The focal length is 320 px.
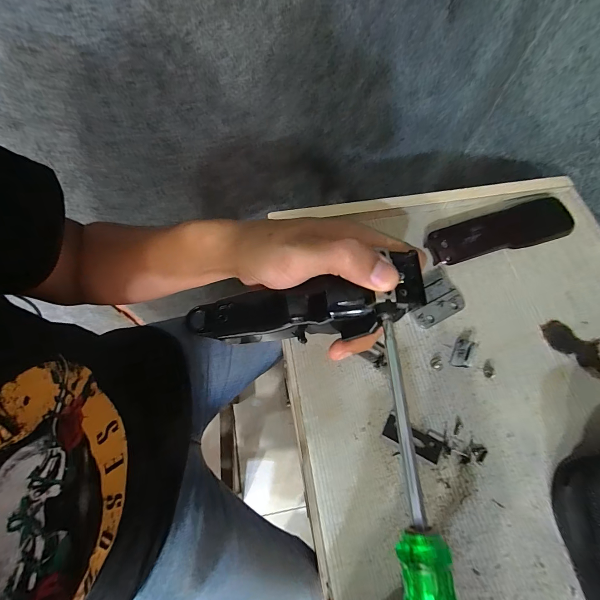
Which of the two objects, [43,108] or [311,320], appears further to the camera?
[43,108]

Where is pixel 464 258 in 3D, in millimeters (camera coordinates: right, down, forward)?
(140, -35, 272)

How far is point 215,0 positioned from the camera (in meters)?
0.32

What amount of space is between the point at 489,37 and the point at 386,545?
0.56 metres

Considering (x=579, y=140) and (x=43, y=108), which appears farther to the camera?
(x=43, y=108)

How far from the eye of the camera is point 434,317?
26.1 centimetres

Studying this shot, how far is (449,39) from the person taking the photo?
1.327ft

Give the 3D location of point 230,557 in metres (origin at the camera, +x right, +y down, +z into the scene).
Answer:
(-0.101, 0.372, 0.465)

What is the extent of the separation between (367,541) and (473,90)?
1.866ft

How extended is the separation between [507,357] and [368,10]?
1.280 feet

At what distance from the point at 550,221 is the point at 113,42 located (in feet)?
1.53

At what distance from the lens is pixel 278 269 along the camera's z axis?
0.649 feet

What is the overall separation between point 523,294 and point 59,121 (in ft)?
1.79

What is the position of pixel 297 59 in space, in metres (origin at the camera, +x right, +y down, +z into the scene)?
(-0.002, -0.290, 0.387)

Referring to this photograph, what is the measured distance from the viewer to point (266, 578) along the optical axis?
1.546 ft

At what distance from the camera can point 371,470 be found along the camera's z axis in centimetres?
21.9

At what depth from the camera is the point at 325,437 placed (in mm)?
227

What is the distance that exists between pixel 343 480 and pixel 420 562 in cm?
9.1

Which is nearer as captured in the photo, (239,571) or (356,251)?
(356,251)

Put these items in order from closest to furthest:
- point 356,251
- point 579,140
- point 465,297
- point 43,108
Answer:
point 356,251
point 465,297
point 579,140
point 43,108

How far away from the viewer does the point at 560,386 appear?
242 mm

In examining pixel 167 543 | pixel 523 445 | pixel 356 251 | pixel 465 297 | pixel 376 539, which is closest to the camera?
pixel 356 251

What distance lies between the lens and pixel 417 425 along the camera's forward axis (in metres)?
0.23
